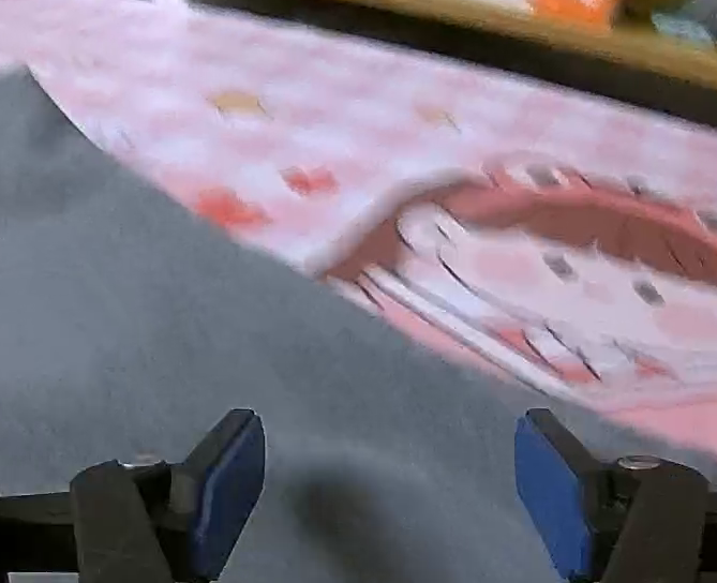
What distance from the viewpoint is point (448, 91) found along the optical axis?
0.476 m

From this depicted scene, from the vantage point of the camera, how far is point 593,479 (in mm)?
94

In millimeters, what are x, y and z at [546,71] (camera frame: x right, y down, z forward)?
(137, -160, 557)

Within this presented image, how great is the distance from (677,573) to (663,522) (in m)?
0.010

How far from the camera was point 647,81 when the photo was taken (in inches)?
20.55

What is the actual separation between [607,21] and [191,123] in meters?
0.288

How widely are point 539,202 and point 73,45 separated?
1.144 ft

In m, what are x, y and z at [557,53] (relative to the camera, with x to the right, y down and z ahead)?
(0.144, -0.171, 0.546)

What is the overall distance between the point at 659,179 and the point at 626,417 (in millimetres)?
198

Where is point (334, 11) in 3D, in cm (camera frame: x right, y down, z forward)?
(-2.1, -23.6, 64.6)

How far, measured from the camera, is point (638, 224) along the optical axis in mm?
350

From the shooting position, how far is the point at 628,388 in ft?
0.826

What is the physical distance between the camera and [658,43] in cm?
49.2

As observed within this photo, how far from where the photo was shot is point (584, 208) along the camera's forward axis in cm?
36.0

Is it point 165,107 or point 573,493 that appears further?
point 165,107

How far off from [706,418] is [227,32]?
43.8 centimetres

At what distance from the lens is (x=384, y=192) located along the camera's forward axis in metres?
0.356

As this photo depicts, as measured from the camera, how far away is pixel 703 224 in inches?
13.98

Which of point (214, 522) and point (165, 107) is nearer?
point (214, 522)

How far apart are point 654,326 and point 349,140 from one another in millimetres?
190
